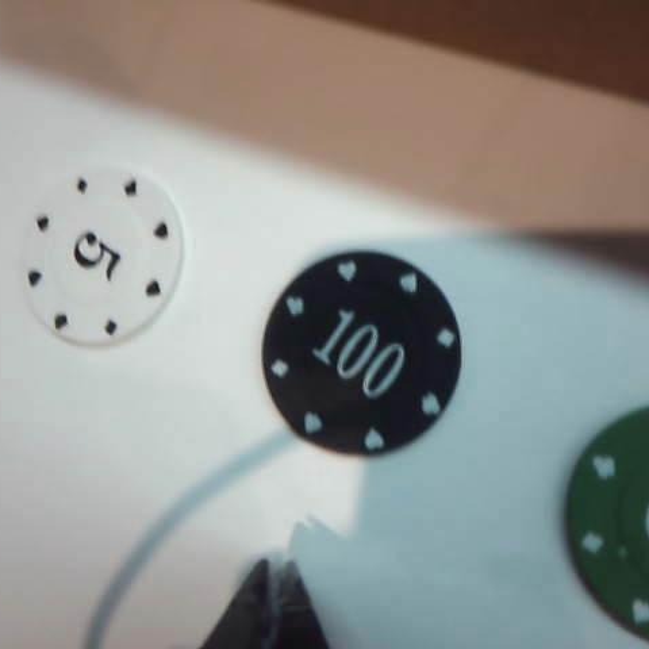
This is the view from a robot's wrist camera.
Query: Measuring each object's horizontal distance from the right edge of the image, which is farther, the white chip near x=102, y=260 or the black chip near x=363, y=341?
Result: the white chip
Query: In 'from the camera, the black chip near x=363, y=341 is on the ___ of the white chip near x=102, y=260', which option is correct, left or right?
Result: right
